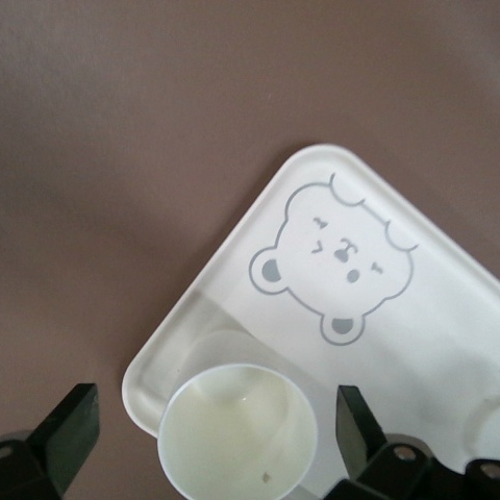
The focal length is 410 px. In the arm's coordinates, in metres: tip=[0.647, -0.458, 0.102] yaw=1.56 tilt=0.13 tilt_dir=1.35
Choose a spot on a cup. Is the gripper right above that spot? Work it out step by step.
Cup: at (231, 458)
Going straight down, the gripper lands at: (211, 355)
Error right in the picture ~ 0.010 m
Error up in the picture ~ -0.058 m
Picture right, in the arm's axes = (cos(yaw), sin(yaw)) = (cos(1.56), sin(1.56)) = (0.011, 1.000)
Picture up, in the arm's axes = (-sin(yaw), cos(yaw)) = (-1.000, 0.011)
Move = error right * picture right + error up * picture up = 0.010 * (0.011, 1.000) + (-0.058) * (-1.000, 0.011) = (0.058, 0.009) m
New position = tip + move = (0.647, -0.458) + (0.058, 0.009) = (0.705, -0.449) m
Length of the move = sqrt(0.058**2 + 0.009**2) = 0.059 m
Lined up (within 0.02 m)? 0.059 >= 0.02, so no
